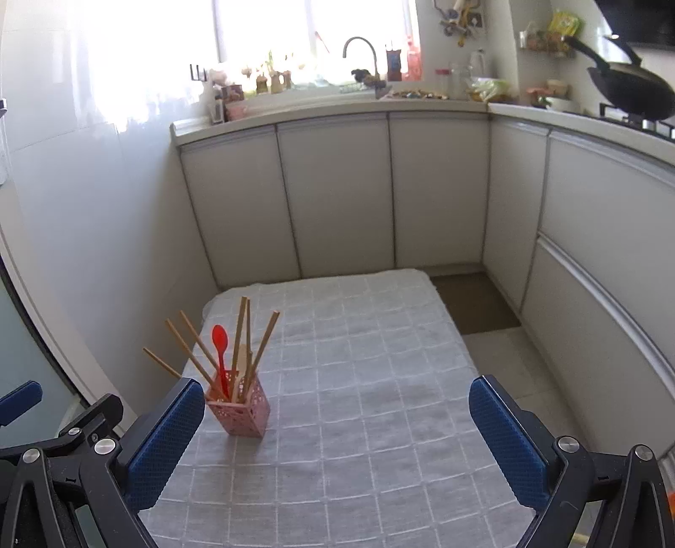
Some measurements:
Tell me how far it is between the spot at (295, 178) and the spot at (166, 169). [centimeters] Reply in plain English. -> The real-world distance between the spot at (295, 178) and the spot at (166, 169) is approximately 47 cm.
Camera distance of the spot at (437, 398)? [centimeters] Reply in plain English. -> The spot at (437, 398) lies at roughly 49 cm from the camera.
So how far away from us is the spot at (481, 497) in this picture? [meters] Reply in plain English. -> The distance from the camera to the spot at (481, 497) is 0.33 m.
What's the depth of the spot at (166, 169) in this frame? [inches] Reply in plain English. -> Looking through the camera, the spot at (166, 169) is about 36 in away.
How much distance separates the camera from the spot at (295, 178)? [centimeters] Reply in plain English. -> The camera is separated from the spot at (295, 178) by 109 cm.
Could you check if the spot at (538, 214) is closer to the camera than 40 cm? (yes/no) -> No.
